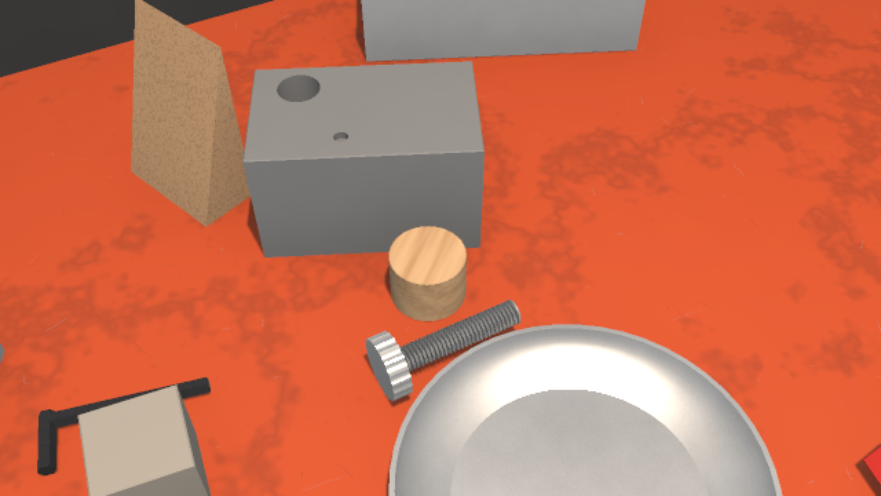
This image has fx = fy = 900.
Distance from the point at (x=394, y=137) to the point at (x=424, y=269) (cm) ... 6.1
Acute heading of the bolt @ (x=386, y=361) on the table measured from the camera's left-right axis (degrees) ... 28
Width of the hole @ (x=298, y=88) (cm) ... 2.1
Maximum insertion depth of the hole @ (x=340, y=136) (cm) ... 0.4
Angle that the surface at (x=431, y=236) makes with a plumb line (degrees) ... 90
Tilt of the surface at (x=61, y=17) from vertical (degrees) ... 0
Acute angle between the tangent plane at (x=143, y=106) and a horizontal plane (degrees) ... 71
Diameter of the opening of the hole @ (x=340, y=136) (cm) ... 0.7
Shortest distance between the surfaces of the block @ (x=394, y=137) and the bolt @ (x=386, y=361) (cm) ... 4.8
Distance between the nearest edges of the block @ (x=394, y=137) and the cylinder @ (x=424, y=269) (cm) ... 0.9
